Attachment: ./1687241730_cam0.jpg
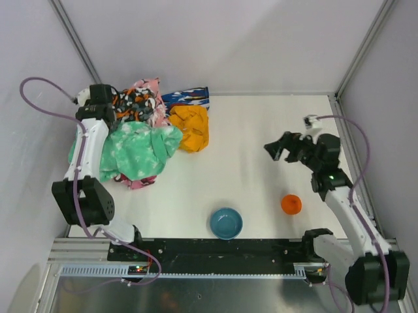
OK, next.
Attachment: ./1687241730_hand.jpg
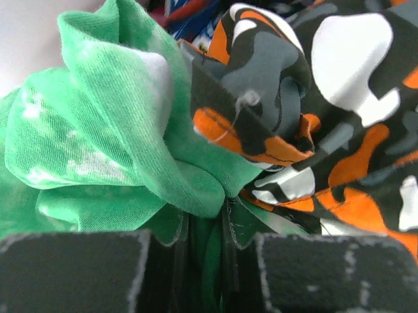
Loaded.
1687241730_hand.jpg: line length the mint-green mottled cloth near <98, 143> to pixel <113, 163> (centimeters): 1.0
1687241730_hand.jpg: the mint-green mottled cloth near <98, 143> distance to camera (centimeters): 8.8
